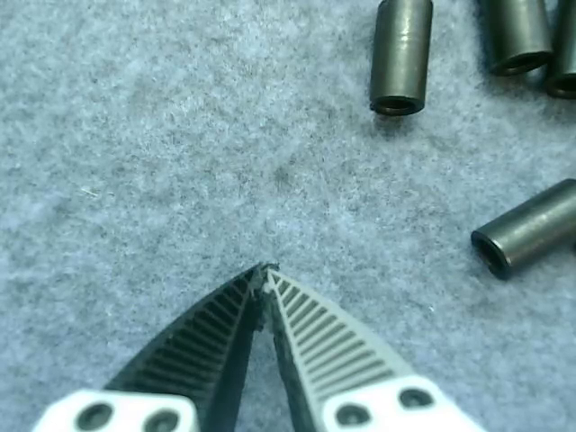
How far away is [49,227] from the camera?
140 millimetres

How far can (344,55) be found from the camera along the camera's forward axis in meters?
0.142

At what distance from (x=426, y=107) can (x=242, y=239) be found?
0.078 metres

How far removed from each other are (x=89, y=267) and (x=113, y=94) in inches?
2.40

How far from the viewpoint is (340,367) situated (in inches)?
3.42

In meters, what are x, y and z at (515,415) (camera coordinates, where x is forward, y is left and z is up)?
(0.129, -0.072, -0.063)

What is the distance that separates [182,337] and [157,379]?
0.044 feet

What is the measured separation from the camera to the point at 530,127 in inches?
5.42

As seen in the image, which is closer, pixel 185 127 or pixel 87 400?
pixel 87 400

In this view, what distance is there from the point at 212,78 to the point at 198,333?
8.9cm

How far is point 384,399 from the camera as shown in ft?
0.247

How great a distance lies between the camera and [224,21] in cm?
14.5

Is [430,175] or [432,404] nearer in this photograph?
[432,404]

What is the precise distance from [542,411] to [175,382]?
0.383ft

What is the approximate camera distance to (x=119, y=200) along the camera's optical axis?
0.461 feet

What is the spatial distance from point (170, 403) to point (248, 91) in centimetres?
10.4

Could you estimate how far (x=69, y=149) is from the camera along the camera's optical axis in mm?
143

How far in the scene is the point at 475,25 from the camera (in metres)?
0.142

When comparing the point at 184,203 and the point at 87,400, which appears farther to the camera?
the point at 184,203

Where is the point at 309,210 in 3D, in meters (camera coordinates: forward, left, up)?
(0.138, -0.007, 0.002)

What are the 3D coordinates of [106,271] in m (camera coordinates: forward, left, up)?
(0.138, 0.062, -0.019)
